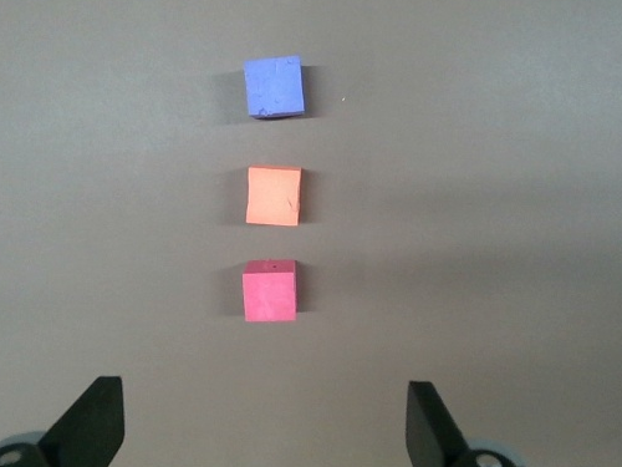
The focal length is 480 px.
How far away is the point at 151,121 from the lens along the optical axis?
582 mm

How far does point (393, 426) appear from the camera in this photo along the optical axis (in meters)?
0.661

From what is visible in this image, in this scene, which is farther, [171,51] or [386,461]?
[386,461]

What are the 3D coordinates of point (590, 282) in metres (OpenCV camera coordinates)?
(0.359, 0.062, 0.627)

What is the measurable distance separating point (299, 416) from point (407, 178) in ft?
1.143

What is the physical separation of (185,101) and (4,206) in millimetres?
271

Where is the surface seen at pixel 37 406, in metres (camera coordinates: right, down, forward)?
(-0.375, 0.238, 0.649)

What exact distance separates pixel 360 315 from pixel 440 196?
0.184 m

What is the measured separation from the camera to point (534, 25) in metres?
0.568

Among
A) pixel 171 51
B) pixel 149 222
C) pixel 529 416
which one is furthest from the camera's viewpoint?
pixel 529 416

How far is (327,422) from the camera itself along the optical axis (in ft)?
2.162

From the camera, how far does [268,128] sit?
587 millimetres

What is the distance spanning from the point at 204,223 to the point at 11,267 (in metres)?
0.261

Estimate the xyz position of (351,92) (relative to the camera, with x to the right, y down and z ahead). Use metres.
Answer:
(0.048, -0.170, 0.580)

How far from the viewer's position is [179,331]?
0.633m

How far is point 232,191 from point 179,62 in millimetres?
166

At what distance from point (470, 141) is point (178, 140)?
1.176 ft

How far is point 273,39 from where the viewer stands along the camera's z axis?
1.858 feet

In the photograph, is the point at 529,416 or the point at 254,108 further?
the point at 529,416

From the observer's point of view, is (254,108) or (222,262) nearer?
(254,108)

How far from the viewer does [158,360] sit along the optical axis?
0.640 m

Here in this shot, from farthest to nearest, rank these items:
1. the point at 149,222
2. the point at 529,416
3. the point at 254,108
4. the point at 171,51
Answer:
the point at 529,416, the point at 149,222, the point at 171,51, the point at 254,108

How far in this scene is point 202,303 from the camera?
0.626 metres
